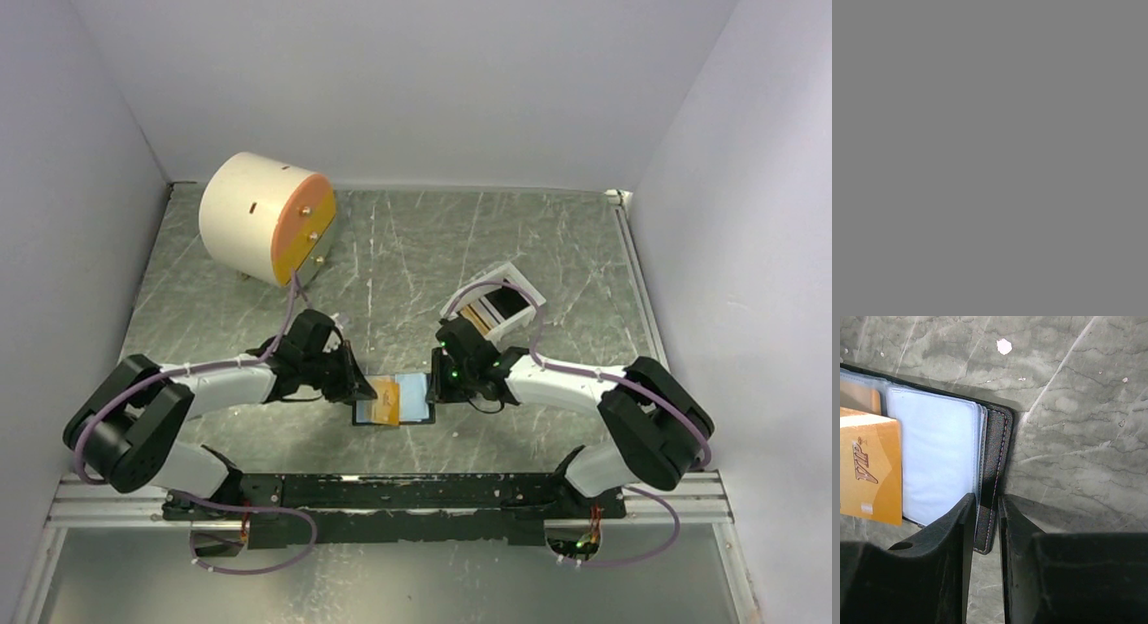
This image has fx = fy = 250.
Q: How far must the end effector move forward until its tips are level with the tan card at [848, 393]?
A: It's 49 mm.
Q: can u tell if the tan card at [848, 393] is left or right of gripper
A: Left.
